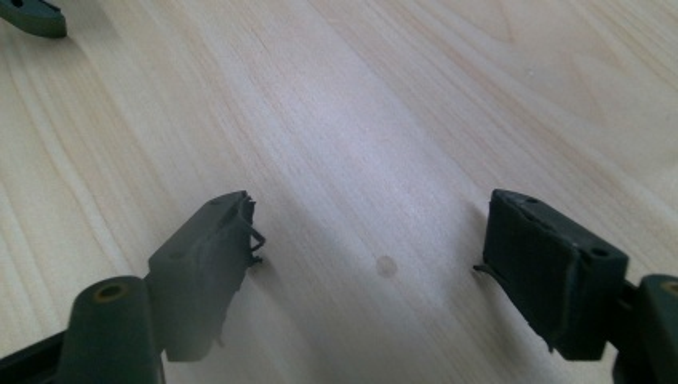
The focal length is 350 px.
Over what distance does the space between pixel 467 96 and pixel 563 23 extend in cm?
4.9

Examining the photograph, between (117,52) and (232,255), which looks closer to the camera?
(232,255)

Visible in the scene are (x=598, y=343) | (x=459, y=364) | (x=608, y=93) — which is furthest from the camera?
(x=608, y=93)

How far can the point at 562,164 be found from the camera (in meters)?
0.11

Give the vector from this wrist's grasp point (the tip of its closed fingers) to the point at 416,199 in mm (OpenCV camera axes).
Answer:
(16, -4, -2)

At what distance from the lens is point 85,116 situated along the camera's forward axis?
0.12 m

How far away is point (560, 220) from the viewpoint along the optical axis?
0.234ft

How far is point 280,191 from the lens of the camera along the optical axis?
11.3 cm

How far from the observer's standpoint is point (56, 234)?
11.2 cm

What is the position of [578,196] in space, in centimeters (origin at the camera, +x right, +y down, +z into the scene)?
(7.5, 0.1, 10.8)

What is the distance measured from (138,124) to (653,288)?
0.480 ft

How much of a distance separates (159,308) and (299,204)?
5.4 centimetres

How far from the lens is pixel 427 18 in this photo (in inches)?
5.15

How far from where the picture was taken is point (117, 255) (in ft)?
0.36

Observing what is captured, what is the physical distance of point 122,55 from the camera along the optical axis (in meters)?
0.13

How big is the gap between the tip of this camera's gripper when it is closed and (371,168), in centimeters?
1.4

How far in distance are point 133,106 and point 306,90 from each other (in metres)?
0.06

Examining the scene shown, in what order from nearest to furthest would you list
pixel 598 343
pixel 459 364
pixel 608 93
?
pixel 598 343 → pixel 459 364 → pixel 608 93

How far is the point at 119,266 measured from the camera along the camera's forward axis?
108 mm

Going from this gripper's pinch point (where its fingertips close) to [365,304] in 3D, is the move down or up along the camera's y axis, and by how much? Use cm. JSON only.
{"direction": "down", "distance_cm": 2.7}

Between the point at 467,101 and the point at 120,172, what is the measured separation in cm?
12.2

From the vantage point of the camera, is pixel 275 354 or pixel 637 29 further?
pixel 637 29

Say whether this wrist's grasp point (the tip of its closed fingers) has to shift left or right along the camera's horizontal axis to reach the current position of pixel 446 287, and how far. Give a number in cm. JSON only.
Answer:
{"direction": "right", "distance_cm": 2.3}

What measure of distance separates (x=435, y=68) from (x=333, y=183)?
56 mm

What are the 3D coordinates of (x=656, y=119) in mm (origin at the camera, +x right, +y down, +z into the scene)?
(105, -24, 114)

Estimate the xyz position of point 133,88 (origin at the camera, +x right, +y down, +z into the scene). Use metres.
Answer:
(-0.076, -0.038, 0.128)
